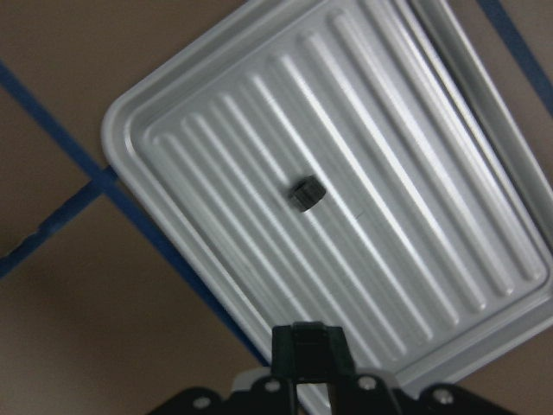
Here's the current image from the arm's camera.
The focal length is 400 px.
### How far is point (85,343) from me, looking through this camera? Report lengths in centimeters. Tell me briefly.
I'd estimate 25.8cm.

### Taking 30cm as the threshold, is point (114,39) beyond it from the camera? Return a boolean.
false

### What depth would a depth sensor at the camera report for point (284,188)? Report lengths in centimeters. Tell me briefly.
Maybe 23.8cm.

### Does point (162,392) sit beyond the 20cm mark from the camera? Return a boolean.
true

### Distance of point (33,151) from the lens? Report lengths in centimeters. Tell me briefly.
Estimated at 23.3cm.

